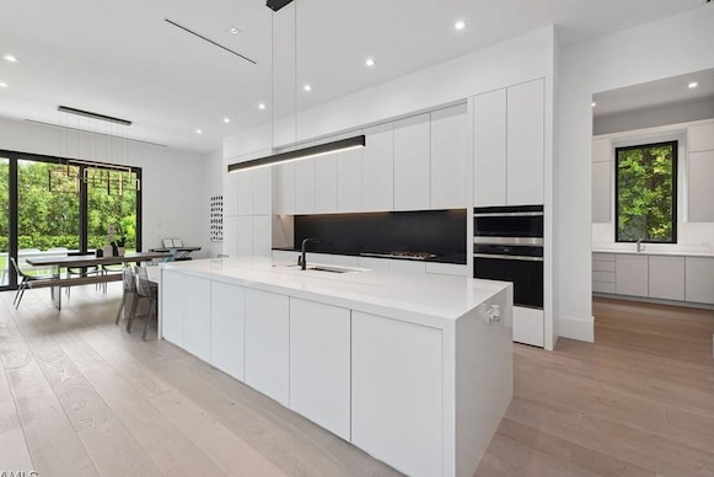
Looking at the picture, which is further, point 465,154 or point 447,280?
point 465,154

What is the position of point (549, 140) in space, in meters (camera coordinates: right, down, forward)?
(1.81, -0.92, 3.14)

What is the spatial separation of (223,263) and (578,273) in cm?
373

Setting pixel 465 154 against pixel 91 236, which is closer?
pixel 465 154

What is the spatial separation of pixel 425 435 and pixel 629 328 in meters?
3.72

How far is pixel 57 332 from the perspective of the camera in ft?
11.8

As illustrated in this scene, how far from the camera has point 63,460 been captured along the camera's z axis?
65.4 inches

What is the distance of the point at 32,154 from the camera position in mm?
5873

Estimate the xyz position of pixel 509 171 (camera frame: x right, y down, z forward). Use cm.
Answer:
(153, -68, 337)

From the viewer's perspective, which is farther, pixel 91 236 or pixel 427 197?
pixel 91 236

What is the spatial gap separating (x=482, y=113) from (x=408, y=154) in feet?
3.37

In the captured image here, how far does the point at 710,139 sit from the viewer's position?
4.56m

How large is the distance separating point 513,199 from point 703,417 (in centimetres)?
201

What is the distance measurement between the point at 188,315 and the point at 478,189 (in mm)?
3173

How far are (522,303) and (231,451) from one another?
290cm

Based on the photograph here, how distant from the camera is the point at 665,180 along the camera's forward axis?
16.9 ft

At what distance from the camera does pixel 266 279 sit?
2.38 m

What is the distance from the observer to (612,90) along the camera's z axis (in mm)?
3353

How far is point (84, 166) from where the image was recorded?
5.79m

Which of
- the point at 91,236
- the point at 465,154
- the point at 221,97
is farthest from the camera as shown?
the point at 91,236

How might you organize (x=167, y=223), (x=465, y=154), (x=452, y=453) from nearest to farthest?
(x=452, y=453)
(x=465, y=154)
(x=167, y=223)

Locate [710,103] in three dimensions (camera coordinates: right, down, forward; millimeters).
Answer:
(4688, -1793, 4486)

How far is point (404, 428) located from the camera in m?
1.57
